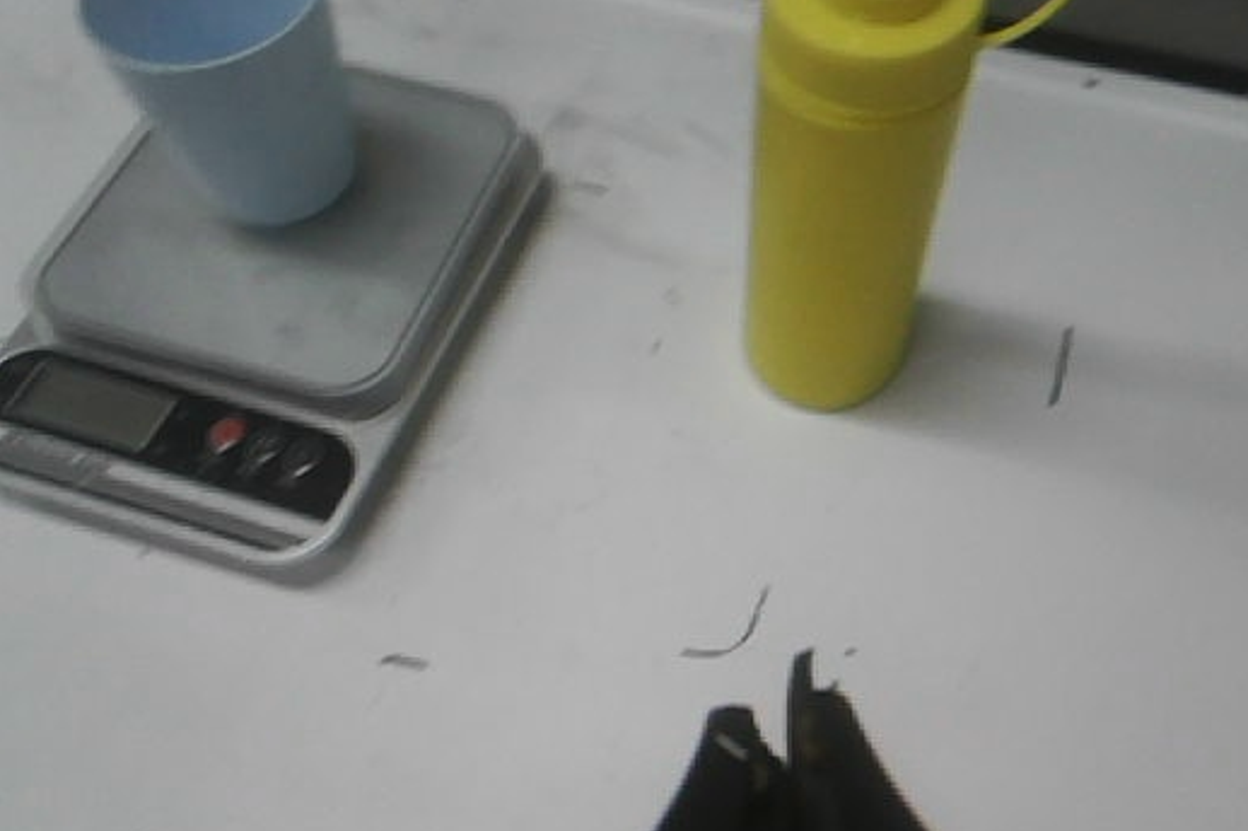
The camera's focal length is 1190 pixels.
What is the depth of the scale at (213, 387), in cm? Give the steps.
Physical size ≈ 15.1 cm
Opposite edges: (83, 201), (429, 399)
Size in the image = sqrt((429 - 83)^2 + (399 - 201)^2) = 399 px
Depth = focal length * physical size / size in the image = 1190 * 15.1 / 399 = 45.0 cm
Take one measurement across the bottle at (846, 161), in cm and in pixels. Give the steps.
Physical size ≈ 5.7 cm
Opposite edges: (755, 155), (945, 169)
Size in the image = sqrt((945 - 755)^2 + (169 - 155)^2) = 191 px
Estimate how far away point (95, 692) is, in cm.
38.7
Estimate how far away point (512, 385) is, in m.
0.45
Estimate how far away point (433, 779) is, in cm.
37.7
